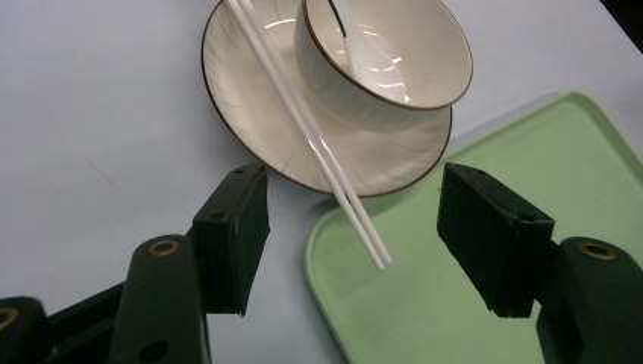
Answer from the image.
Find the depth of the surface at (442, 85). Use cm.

about 22.0 centimetres

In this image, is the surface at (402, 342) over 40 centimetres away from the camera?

no

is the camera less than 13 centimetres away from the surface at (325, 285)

no

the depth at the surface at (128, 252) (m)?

about 0.175 metres

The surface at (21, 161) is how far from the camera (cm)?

about 17.4 centimetres

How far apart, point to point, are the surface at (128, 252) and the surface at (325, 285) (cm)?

about 11.1 centimetres

